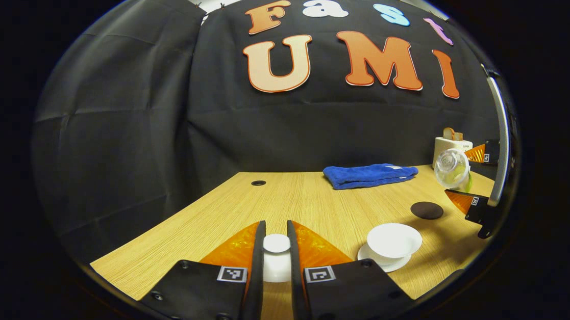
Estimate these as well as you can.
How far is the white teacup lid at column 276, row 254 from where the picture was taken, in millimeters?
The range from the camera to the white teacup lid at column 276, row 254 is 99 mm.
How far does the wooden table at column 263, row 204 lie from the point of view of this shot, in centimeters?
Relative to the camera, the wooden table at column 263, row 204 sits at a depth of 45.5 cm.
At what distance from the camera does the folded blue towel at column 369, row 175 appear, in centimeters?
Looking through the camera, the folded blue towel at column 369, row 175 is about 53.8 cm away.
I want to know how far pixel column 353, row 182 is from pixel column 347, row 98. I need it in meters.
The segment joining pixel column 353, row 182 and pixel column 347, row 98 has a length of 0.382 m.
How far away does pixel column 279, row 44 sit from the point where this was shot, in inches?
The z-distance from the camera to pixel column 279, row 44 is 22.8 in.
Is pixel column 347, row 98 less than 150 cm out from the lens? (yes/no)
Yes.
